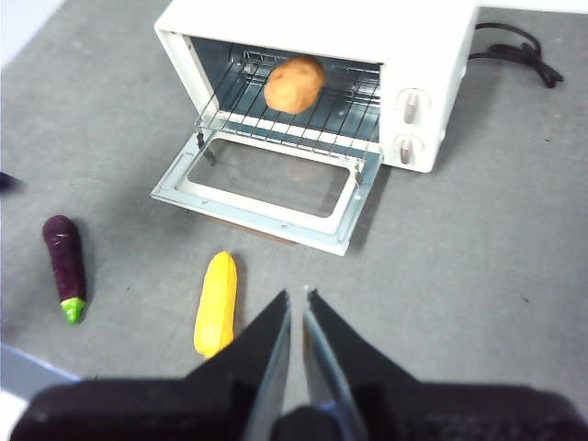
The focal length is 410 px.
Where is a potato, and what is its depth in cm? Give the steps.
Position in the image: (294, 84)
Opposite edges: (270, 73), (318, 95)
Size in the image = √((318 − 270)² + (95 − 73)²) = 53 px
Physical size ≈ 6.8 cm
Distance = focal length × physical size / size in the image = 410 × 6.8 / 53 = 52.6 cm
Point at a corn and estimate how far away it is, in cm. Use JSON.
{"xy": [215, 305], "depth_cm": 49.9}
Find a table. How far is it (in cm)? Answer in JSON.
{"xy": [477, 265], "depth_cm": 51.8}
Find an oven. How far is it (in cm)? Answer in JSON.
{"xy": [367, 28], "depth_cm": 45.2}
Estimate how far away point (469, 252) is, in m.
0.53
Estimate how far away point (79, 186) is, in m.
0.68
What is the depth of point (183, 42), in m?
0.52
